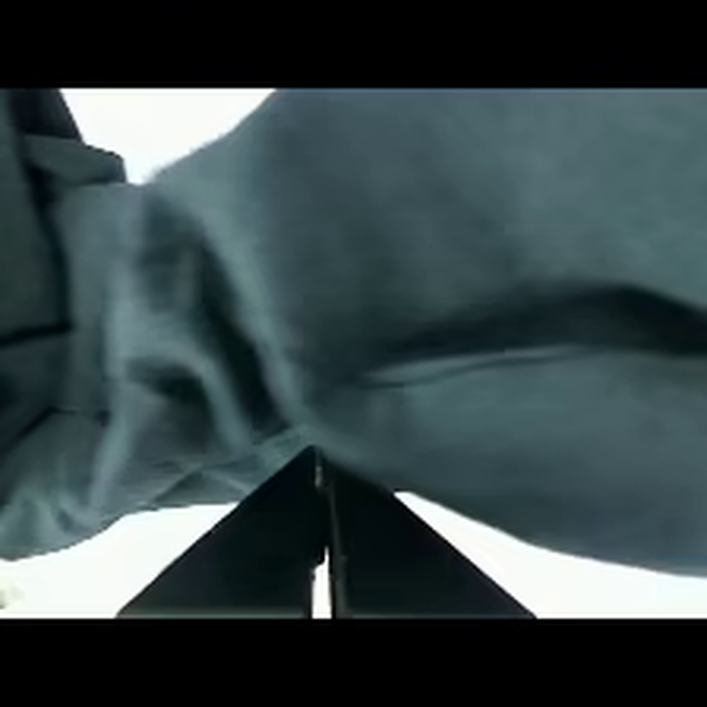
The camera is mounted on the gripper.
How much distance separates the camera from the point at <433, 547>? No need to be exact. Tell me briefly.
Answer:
12 cm or so.
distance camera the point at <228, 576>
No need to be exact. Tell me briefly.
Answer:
About 11 cm from the camera.
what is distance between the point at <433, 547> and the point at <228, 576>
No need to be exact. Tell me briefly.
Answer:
It's about 3 cm.
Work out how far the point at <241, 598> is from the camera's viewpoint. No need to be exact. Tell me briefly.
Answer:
About 10 cm from the camera.
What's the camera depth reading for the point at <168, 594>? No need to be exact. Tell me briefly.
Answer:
Roughly 10 cm.
